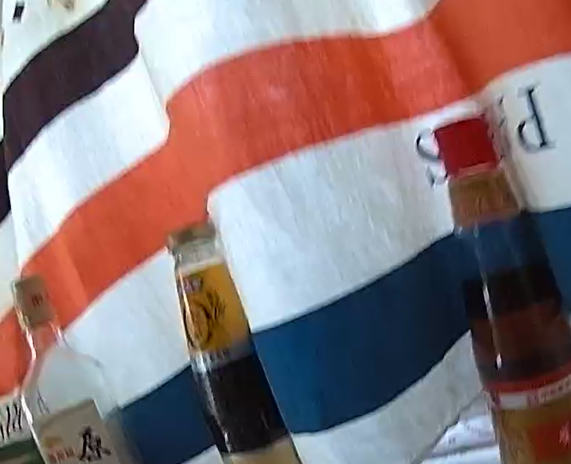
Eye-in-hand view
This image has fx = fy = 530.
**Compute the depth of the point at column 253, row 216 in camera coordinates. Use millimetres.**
~270 mm

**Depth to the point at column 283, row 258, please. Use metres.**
~0.269 m

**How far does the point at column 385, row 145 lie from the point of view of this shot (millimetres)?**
~308 mm

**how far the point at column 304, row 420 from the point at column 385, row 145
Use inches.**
~6.5 in

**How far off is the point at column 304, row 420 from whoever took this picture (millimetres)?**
~273 mm

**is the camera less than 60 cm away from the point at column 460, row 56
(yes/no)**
yes

